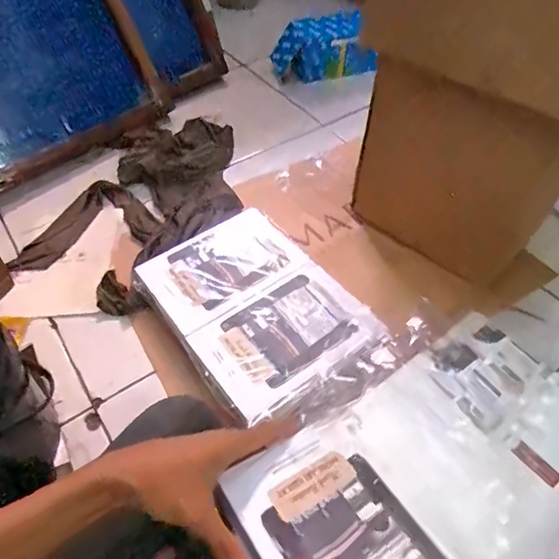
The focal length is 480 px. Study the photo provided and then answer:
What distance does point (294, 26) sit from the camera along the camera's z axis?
98.5 centimetres

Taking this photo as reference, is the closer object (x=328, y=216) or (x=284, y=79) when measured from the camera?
(x=328, y=216)

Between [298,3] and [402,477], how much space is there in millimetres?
917

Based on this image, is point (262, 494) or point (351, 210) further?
point (351, 210)

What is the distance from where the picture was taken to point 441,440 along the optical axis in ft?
1.531

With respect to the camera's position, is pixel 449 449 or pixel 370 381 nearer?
pixel 449 449

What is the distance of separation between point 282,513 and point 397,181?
550mm

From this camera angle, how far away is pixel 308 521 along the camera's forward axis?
383 millimetres

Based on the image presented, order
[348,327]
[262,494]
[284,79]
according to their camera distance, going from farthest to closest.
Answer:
[284,79], [348,327], [262,494]

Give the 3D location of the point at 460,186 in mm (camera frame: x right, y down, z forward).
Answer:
(284, -146, 749)

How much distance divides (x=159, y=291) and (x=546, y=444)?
47.1cm

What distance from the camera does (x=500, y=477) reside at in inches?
17.65

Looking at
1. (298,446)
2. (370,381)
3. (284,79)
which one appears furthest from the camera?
(284,79)

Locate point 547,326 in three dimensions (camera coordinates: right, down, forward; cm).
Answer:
(35.9, 6.3, 63.5)

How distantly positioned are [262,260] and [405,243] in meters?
0.258

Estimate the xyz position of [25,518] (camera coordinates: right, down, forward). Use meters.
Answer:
(-0.172, 0.162, 0.323)

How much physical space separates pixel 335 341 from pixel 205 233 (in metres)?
0.253

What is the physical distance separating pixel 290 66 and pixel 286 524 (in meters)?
0.943

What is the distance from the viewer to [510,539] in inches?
16.21

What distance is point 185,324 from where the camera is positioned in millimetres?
593

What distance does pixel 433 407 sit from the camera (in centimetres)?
49.2

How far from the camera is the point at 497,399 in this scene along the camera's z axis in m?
0.497

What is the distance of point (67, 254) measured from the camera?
72.0 cm
